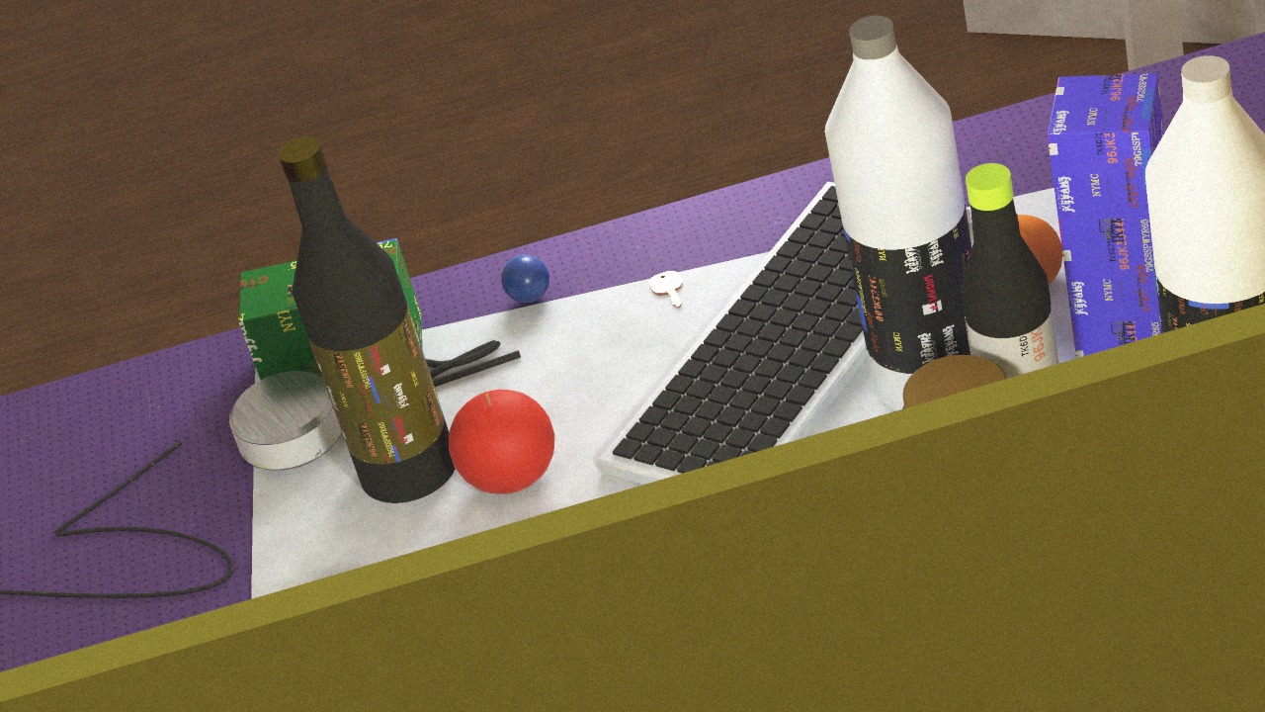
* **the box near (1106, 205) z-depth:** 1.9m
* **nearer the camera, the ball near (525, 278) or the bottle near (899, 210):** the bottle
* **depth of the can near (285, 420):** 2.1m
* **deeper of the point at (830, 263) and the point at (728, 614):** the point at (830, 263)
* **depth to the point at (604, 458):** 2.0m
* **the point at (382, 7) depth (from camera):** 4.2m
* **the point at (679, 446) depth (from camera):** 2.0m
